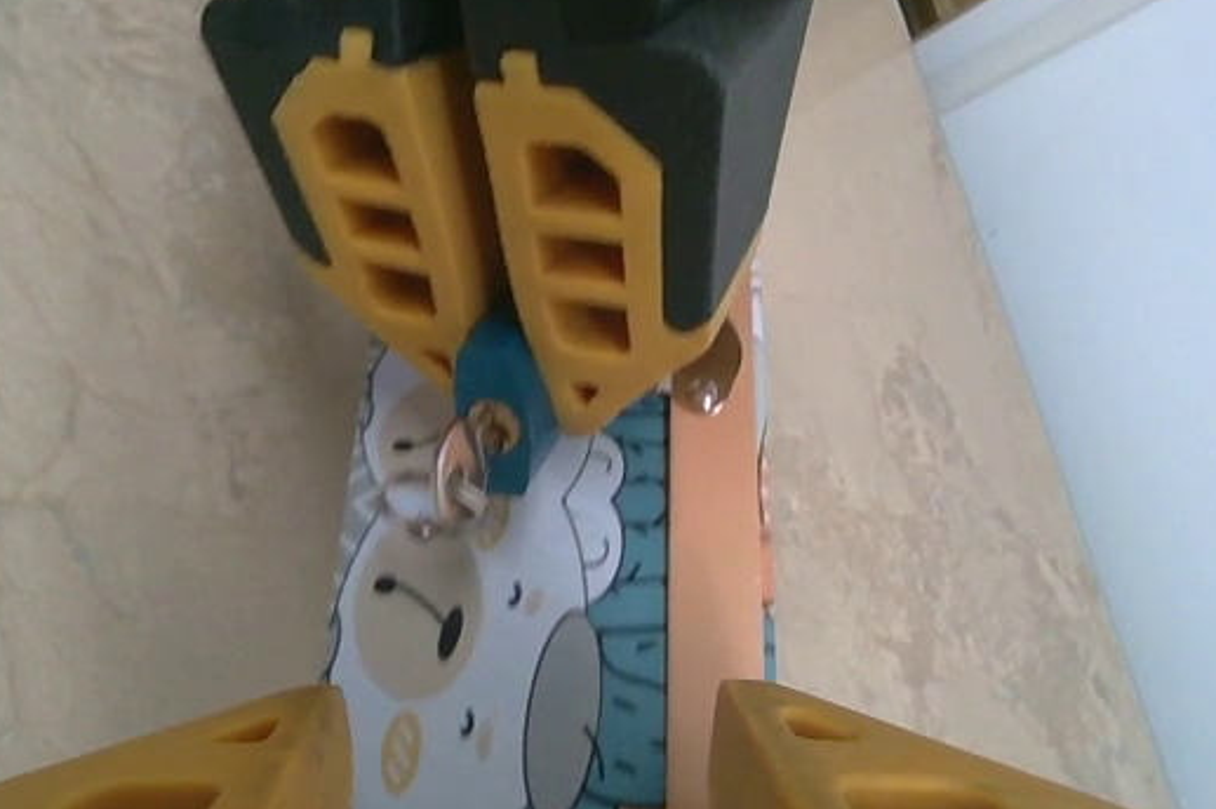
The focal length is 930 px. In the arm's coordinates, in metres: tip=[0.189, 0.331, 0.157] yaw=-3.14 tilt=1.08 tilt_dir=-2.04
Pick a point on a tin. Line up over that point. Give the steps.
Tin: pixel (485, 678)
Where the gripper would land: (96, 771)
Error right in the picture ~ 0.021 m
Error up in the picture ~ 0.010 m
Picture right, in the arm's axes = (cos(yaw), sin(yaw)) = (cos(-3.14), sin(-3.14)) = (-1.000, -0.002)
Picture up, in the arm's axes = (-sin(yaw), cos(yaw)) = (0.002, -1.000)
Move = error right * picture right + error up * picture up = 0.021 * (-1.000, -0.002) + 0.010 * (0.002, -1.000) = (-0.021, -0.010) m
Target = tip + move = (0.189, 0.331) + (-0.021, -0.010) = (0.168, 0.321) m
Distance to move = sqrt((-0.021)**2 + (-0.010)**2) = 0.023 m
Lined up before the move (within 0.02 m)? 0.023 >= 0.02, so no
